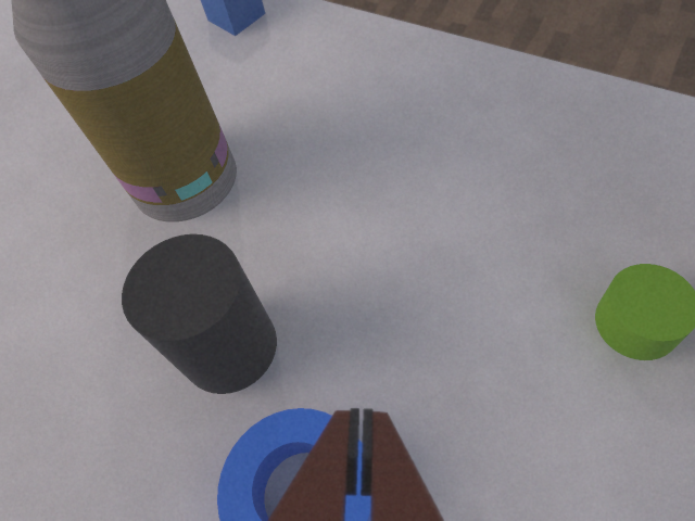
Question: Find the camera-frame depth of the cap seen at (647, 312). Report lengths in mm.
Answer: Its depth is about 223 millimeters.

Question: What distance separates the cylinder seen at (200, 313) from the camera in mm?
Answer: It's roughly 202 millimeters from the lens.

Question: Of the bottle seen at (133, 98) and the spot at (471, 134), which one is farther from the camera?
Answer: The spot at (471, 134).

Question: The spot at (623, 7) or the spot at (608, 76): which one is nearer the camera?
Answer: The spot at (608, 76) is the nearer one.

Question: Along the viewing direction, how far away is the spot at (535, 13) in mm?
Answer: The camera is 1402 millimeters from the spot at (535, 13).

